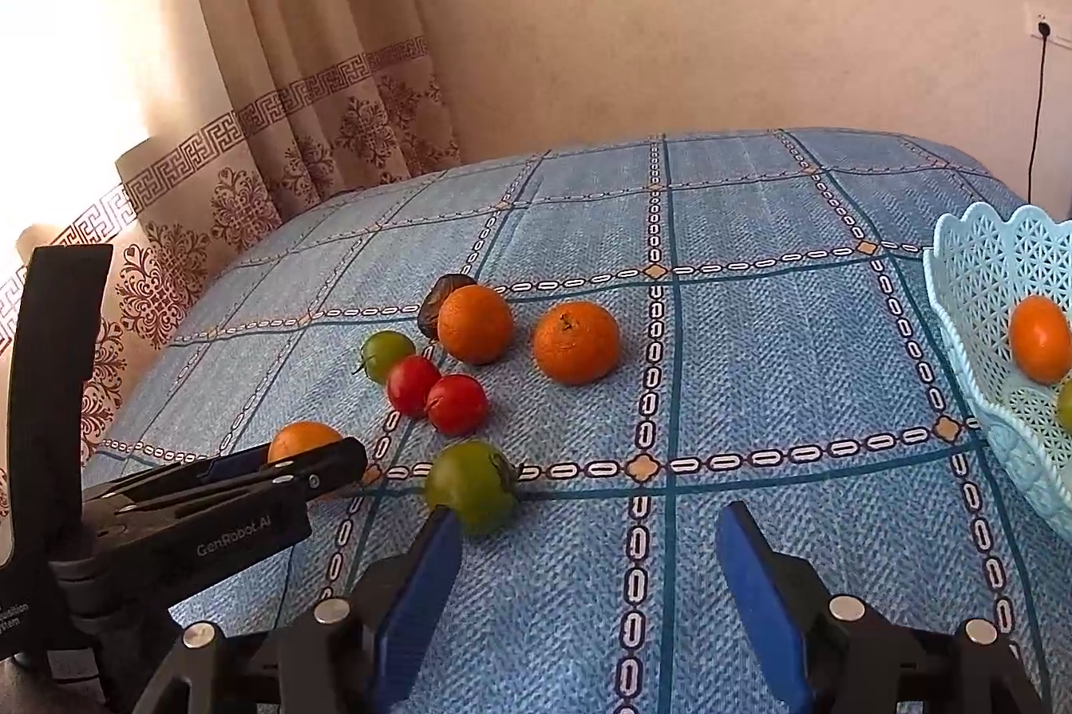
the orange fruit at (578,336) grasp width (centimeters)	4
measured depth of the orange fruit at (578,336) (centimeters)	21
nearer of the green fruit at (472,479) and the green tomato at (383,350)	green fruit
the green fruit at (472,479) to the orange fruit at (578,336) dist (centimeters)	8
